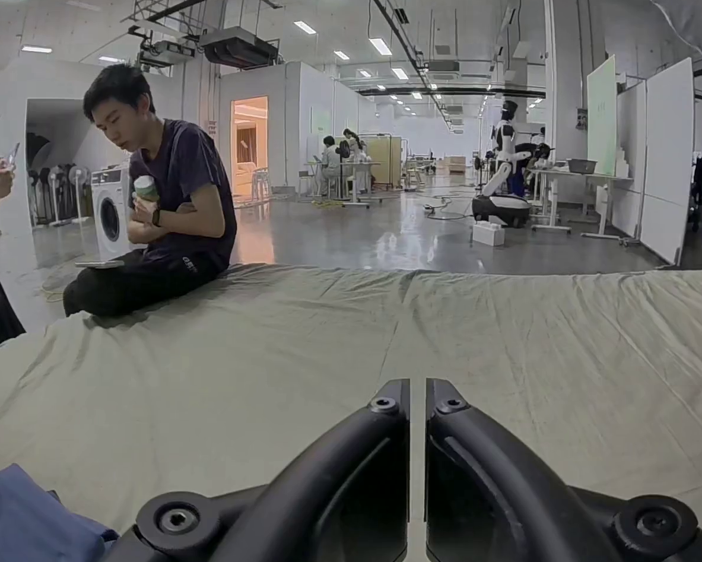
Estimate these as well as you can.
Judging by eye, the seated person at (167,208) is 3.0 ft from the camera.
Seen from the camera, the point at (268,16) lies at a depth of 18.7 ft.
From the viewpoint of this photo, the point at (418,38) is 21.0 ft away.
As the crow flies, the point at (454,283) to the seated person at (167,208) is 2.8 ft.
The camera sees the point at (391,96) at a depth of 21.8 ft.
The point at (454,283) sits 2.9 ft from the camera.
The point at (491,102) sits 19.6 ft from the camera.
Relative to the camera, the point at (367,20) sits at a depth of 19.1 ft.
